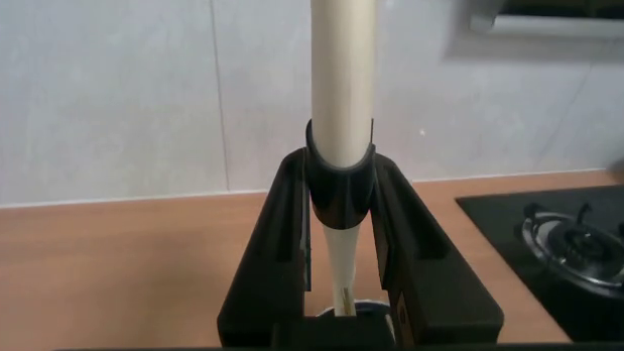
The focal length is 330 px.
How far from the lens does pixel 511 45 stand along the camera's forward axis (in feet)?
1.920

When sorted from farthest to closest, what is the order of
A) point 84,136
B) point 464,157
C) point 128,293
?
point 464,157
point 84,136
point 128,293

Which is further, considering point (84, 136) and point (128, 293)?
point (84, 136)

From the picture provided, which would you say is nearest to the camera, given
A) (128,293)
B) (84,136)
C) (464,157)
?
(128,293)

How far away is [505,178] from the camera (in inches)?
28.62

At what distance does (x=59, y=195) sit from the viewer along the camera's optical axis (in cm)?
63.1

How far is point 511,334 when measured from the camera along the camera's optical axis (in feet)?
1.415

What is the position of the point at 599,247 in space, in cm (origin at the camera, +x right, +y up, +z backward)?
(47.6, -11.9, -53.4)

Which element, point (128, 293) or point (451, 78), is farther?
point (451, 78)

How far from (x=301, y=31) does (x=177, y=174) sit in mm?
371

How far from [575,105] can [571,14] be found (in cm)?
21.7

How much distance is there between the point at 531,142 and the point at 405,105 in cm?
34.3

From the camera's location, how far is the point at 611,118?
0.710m

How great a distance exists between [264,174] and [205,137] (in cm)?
15.0

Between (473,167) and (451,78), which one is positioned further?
(473,167)

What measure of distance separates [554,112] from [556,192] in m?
0.169

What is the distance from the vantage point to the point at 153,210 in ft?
2.048

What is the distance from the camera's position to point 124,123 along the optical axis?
0.584m

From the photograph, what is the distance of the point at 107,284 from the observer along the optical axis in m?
0.486

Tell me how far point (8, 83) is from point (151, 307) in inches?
16.16

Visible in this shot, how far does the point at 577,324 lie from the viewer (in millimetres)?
448

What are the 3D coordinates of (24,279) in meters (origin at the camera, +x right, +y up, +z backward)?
(-0.420, -0.153, -0.477)

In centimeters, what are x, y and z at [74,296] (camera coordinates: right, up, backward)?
(-34.0, -17.2, -46.5)
